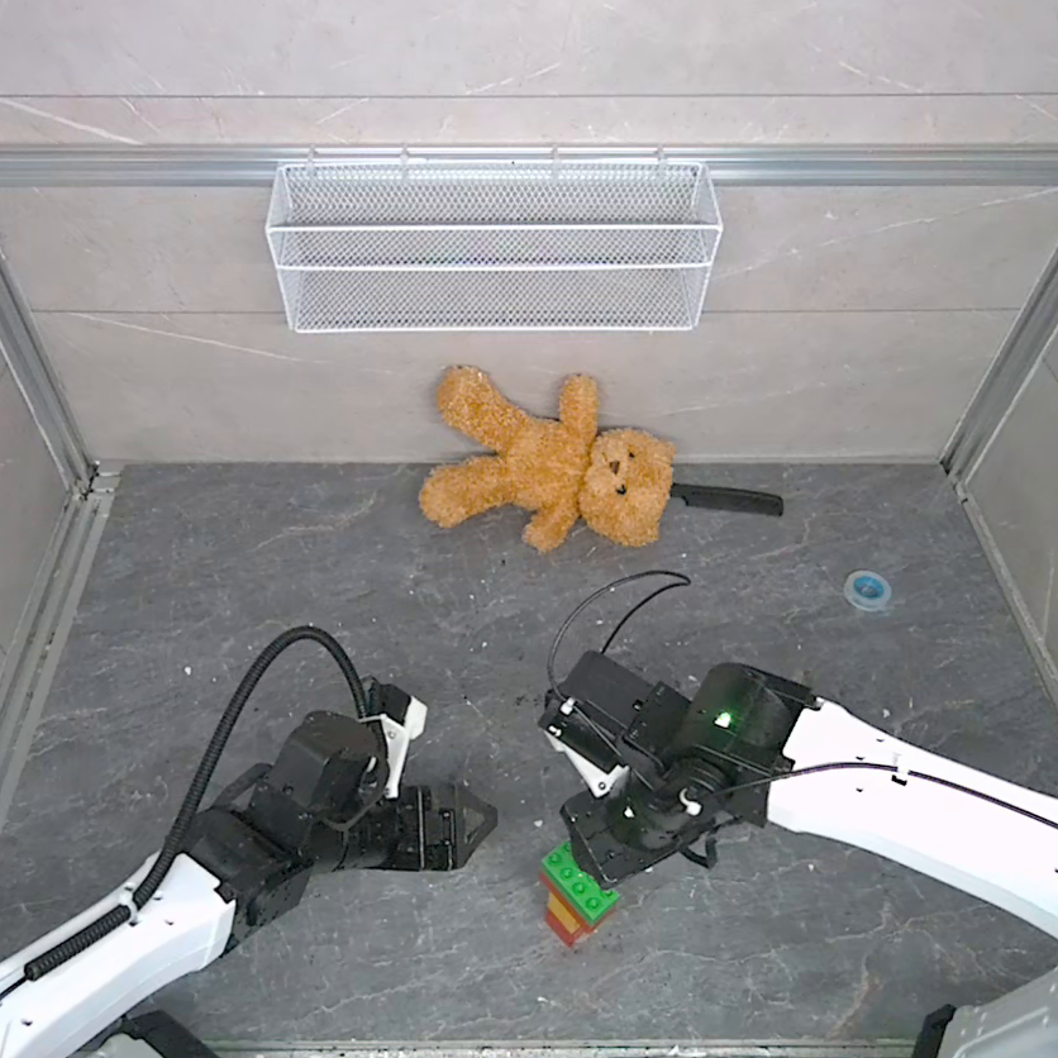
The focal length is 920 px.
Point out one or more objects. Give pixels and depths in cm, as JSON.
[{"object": "blue tape roll", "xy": [866, 590], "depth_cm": 110.1}, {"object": "black comb", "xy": [766, 503], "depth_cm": 119.9}, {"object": "white wire mesh basket", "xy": [654, 251], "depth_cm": 90.7}, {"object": "brown teddy bear", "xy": [568, 476], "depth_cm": 113.6}]
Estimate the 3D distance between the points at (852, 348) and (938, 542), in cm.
26.9
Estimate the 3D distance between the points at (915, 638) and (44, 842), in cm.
96.4
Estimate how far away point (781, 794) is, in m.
0.504
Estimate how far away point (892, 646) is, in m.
1.061
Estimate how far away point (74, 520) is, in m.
1.245
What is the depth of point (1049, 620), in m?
1.117
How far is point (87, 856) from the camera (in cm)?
90.5
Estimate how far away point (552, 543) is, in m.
1.137
